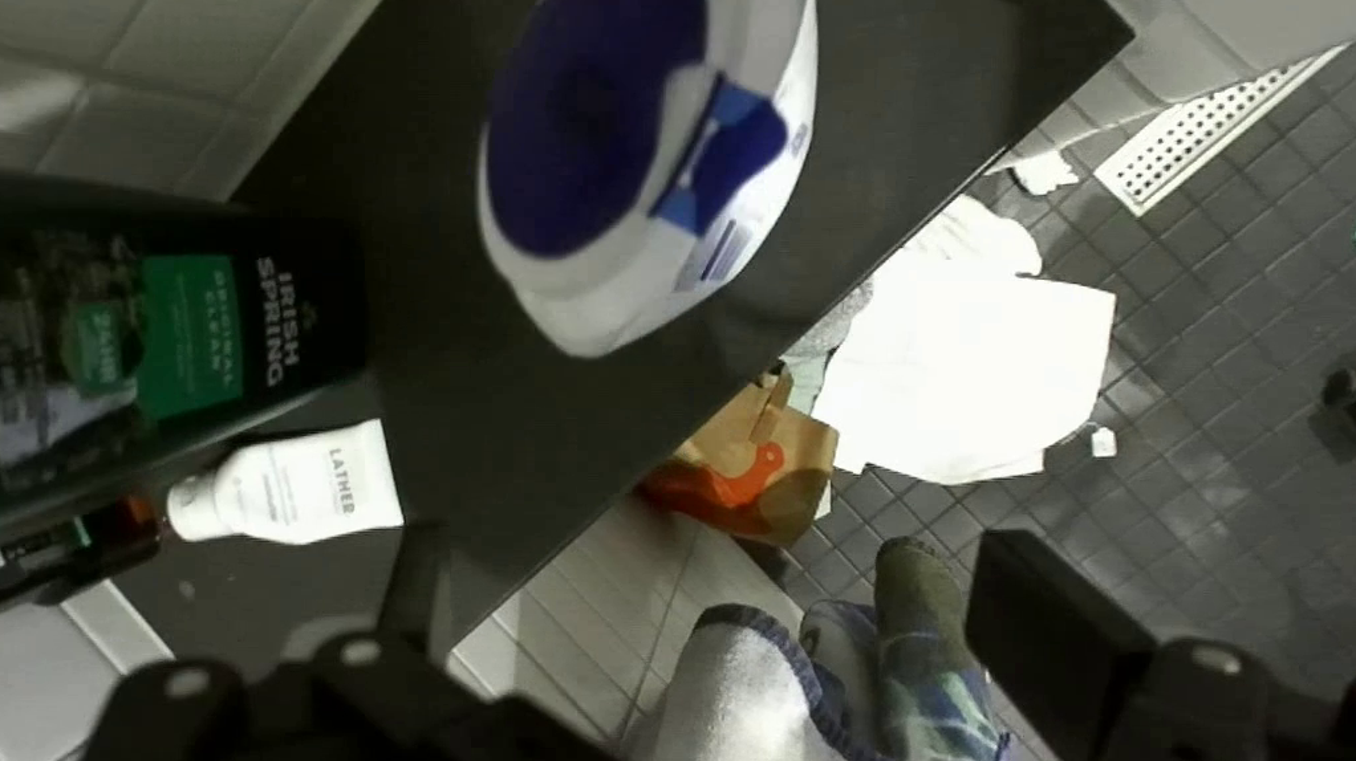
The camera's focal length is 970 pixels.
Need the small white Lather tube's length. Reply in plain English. It's 4.0 inches long.
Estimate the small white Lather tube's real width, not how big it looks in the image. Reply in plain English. The small white Lather tube: about 1.8 inches.
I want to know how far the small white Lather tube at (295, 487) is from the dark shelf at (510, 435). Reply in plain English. Best guess: 3.9 inches.
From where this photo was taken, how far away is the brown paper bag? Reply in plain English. About 41.5 inches from the camera.
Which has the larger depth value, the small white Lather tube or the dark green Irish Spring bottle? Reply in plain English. It's the small white Lather tube.
